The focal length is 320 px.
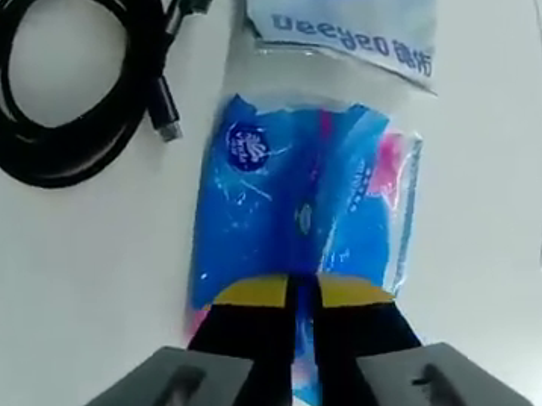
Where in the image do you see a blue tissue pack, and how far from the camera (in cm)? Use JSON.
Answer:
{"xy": [306, 194], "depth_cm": 11.6}

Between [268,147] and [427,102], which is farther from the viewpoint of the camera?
[427,102]

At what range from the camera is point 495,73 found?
17.9 cm

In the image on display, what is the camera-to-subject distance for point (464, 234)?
18.1cm

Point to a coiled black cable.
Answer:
(62, 58)

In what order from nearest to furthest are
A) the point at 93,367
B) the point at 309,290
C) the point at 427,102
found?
the point at 309,290
the point at 93,367
the point at 427,102

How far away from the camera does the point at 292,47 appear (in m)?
0.12

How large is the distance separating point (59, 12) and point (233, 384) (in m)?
0.16

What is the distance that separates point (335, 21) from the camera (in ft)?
0.43

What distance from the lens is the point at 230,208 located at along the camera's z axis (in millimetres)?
131

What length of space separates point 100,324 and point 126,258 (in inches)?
1.54

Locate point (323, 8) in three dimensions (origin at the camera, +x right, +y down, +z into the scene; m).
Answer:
(0.024, -0.091, 0.130)

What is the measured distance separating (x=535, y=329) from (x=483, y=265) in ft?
0.52

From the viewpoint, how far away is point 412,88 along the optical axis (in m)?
0.16

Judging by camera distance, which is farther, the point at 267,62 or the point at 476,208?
the point at 476,208

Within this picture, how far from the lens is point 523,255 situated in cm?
20.6

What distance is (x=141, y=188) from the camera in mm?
130

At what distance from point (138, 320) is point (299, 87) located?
0.441ft

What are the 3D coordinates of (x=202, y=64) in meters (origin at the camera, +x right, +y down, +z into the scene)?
(-0.032, -0.060, 0.130)
